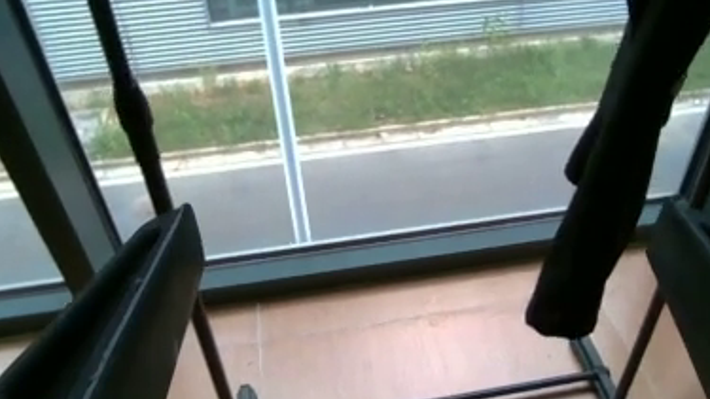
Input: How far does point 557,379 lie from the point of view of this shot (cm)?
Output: 122.6 cm.
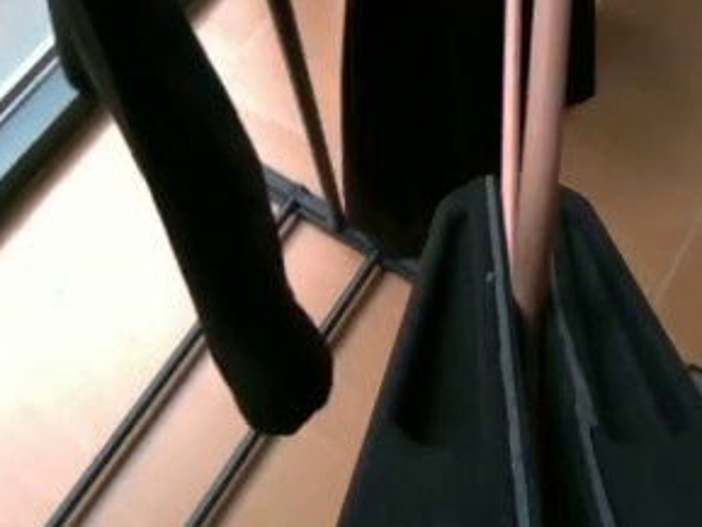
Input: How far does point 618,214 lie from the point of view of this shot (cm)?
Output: 123.1 cm.
